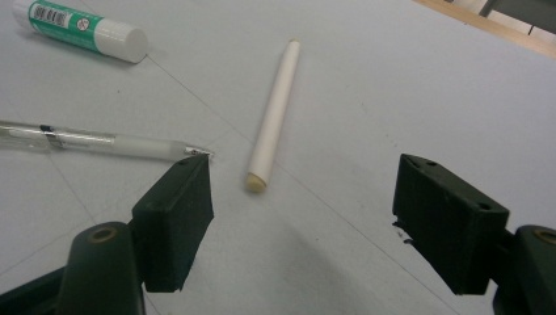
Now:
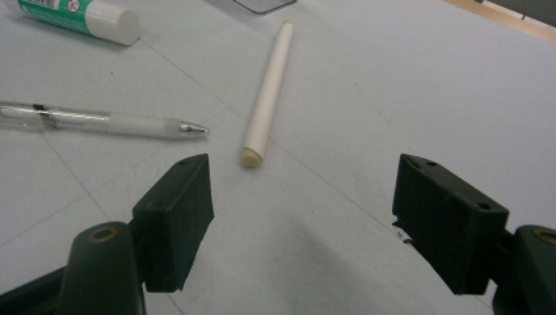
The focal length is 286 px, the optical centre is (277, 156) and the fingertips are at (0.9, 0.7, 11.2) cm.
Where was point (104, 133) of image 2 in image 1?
[109, 155]
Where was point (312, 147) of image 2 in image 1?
[317, 171]
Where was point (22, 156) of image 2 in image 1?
[27, 178]
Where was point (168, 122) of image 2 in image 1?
[173, 145]
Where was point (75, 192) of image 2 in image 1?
[78, 216]
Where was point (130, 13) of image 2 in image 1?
[138, 32]
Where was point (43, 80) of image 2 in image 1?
[51, 99]
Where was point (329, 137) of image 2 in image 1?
[335, 160]
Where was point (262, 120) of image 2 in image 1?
[268, 143]
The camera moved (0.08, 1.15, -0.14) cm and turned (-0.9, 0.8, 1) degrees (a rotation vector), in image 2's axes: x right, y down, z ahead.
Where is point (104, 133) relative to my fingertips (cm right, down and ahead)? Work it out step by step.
In image 1: (109, 155)
Lens distortion: small
Without the rotation = (109, 155) rotated by (0.9, -0.8, -1) degrees = (104, 153)
Disparity in y = 153 - 133 = 20 px
Pixels from centre = 153 - 156 = -3 px
Depth = (focal length × move down - pixels from centre × move ahead) / disparity = (286 × 1.15 - (-3) × (-0.14)) / 20 = (328.9 - 0.42) / 20 = 328.48 / 20 = 16.4 cm
Right of the camera = (x - centre x) × depth / focal length = (104 - 277) × 16.4 / 286 = -9.9 cm
Down from the camera = (y - centre y) × depth / focal length = (133 - 156) × 16.4 / 286 = -1.3 cm
From the fingertips = (right, down, depth) - fingertips = (-9.9, -1.3, 16.4) - (0.9, 0.7, 11.2) = (-10.8, -2.0, 5.2) cm
Would closing now pinch that exact spot? no
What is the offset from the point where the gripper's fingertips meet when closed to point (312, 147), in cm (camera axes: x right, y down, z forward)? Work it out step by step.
In image 1: (317, 171)
Lens distortion: small
Without the rotation = (317, 171) rotated by (0.9, -0.8, -1) degrees = (313, 166)
Disparity in y = 166 - 147 = 19 px
Pixels from centre = 166 - 156 = 10 px
Depth = (focal length × move down - pixels from centre × move ahead) / disparity = (286 × 1.15 - 10 × (-0.14)) / 19 = (328.9 - (-1.4)) / 19 = 330.3 / 19 = 17.4 cm
Right of the camera = (x - centre x) × depth / focal length = (312 - 277) × 17.4 / 286 = 2.1 cm
Down from the camera = (y - centre y) × depth / focal length = (147 - 156) × 17.4 / 286 = -0.5 cm
From the fingertips = (right, down, depth) - fingertips = (2.1, -0.5, 17.4) - (0.9, 0.7, 11.2) = (1.2, -1.2, 6.2) cm
Would closing now pinch that exact spot? no
